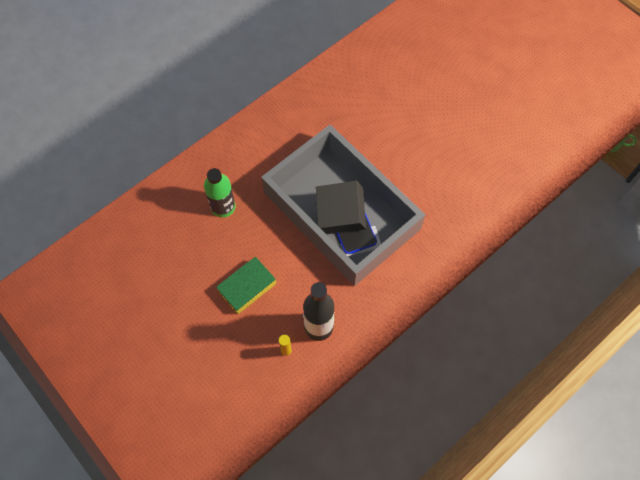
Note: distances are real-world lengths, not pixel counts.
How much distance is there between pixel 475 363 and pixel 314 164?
1.057m

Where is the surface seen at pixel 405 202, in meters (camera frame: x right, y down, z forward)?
(0.181, -0.080, 1.507)

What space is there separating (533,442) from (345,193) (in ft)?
3.981

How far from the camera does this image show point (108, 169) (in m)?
2.629

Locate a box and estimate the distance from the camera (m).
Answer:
(340, 207), 1.495 m

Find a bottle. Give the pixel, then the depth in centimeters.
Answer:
(318, 313), 131.9 centimeters

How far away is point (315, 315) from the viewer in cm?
132.5

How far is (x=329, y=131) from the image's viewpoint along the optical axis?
157.7 cm

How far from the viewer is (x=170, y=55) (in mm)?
2835

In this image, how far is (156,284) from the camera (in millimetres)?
1514

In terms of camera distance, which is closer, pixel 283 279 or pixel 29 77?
pixel 283 279

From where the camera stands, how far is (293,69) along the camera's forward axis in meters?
2.808

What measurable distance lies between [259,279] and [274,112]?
434mm

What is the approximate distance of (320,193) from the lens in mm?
1514

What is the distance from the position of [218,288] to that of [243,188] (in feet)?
0.833

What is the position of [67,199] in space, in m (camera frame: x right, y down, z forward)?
(-0.917, -0.147, 2.580)

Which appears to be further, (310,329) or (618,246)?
(618,246)

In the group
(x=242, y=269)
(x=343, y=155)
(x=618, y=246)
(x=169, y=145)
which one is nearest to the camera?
(x=242, y=269)

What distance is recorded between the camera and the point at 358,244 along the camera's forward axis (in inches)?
60.53
